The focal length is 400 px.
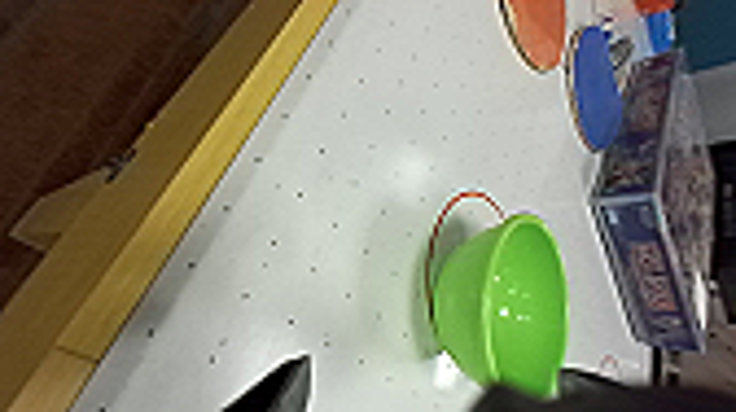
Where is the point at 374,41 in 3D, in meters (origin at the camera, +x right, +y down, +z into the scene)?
(0.004, -0.097, 0.235)

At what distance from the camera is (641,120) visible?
1.818 ft

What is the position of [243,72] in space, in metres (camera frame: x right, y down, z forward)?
(-0.052, -0.056, 0.166)

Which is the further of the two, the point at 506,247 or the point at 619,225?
the point at 619,225

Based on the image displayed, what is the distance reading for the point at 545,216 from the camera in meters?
0.398

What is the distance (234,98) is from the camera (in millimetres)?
150

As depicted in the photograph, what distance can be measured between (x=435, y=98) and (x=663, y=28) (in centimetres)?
93.0

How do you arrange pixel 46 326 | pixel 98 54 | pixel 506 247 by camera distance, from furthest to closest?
pixel 98 54, pixel 506 247, pixel 46 326

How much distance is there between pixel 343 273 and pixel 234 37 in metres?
0.156

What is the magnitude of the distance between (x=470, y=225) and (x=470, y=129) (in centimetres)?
7.4

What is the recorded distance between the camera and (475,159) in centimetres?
30.8

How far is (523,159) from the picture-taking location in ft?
1.215

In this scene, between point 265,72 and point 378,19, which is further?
point 378,19

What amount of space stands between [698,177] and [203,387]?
0.785m

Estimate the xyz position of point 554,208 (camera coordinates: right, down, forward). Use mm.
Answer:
(195, 2, 416)

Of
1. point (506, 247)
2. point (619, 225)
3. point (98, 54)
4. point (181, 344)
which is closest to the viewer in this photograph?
point (181, 344)

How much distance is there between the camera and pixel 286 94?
18.7cm

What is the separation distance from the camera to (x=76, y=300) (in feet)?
0.396

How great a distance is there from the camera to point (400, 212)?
238 millimetres

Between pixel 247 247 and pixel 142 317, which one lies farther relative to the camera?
pixel 247 247

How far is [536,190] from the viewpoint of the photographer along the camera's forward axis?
0.387 metres

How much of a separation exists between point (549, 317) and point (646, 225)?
28.5 cm

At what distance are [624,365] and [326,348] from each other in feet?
1.764
